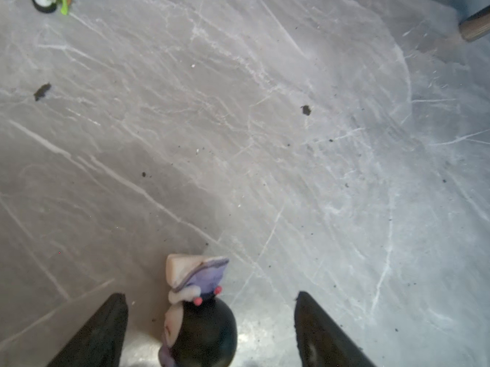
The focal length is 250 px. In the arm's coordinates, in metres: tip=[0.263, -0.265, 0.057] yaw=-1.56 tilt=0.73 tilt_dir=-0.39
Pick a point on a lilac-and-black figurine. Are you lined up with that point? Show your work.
Lilac-and-black figurine: pixel (198, 348)
Spot straight below the gripper: (196, 296)
Gap right in the picture ≈ 0.000 m
Gap up in the picture ≈ -0.017 m
Picture right, in the arm's axes = (cos(yaw), sin(yaw)) = (cos(-1.56), sin(-1.56)) = (0.011, -1.000)
Picture up, in the arm's axes = (-sin(yaw), cos(yaw)) = (1.000, 0.011)
Move = gap right × picture right + gap up × picture up = 0.000 × (0.011, -1.000) + (-0.017) × (1.000, 0.011) = (-0.017, 0.000) m
Goal = tip + move = (0.263, -0.265) + (-0.017, 0.000) = (0.246, -0.265) m
Distance to move = √((-0.017)² + 0.000²) = 0.017 m
Lined up (within 0.02 m)? 0.017 < 0.02, so yes
